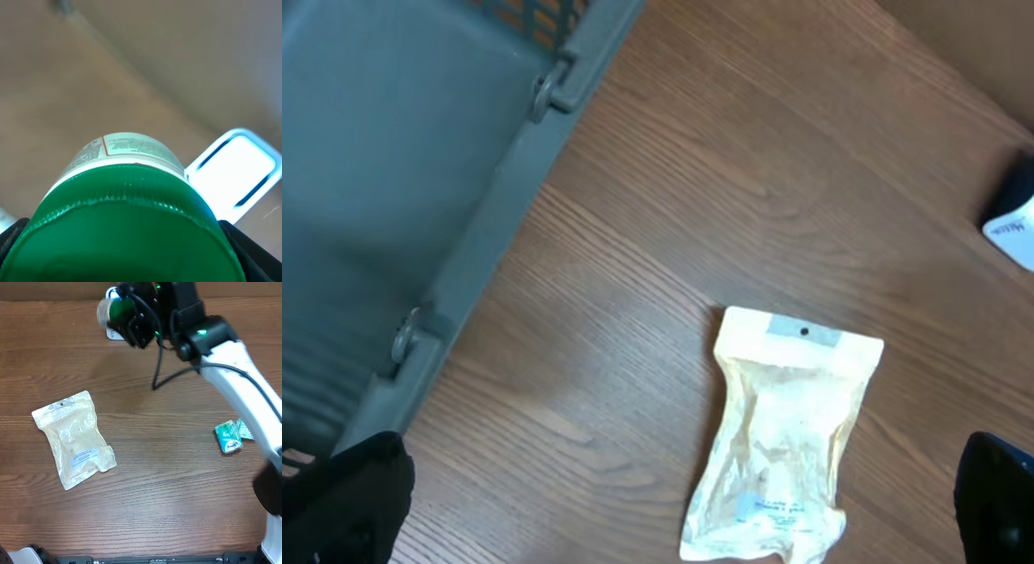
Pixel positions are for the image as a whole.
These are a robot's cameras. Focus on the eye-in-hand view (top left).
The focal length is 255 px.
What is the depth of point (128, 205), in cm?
6.8
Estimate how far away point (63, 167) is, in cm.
41.3
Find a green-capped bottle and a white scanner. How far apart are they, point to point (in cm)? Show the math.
Green-capped bottle: pixel (126, 205), depth ~ 6.8 cm
White scanner: pixel (238, 167), depth ~ 32.5 cm
Offset across the image ~ 14.1 cm
Depth offset = 32.5 - 6.8 = 25.7 cm
Straight-line distance = sqrt(offset across the image**2 + depth offset**2) = sqrt(14.1**2 + 25.7**2) = 29.3 cm
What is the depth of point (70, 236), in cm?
6.8
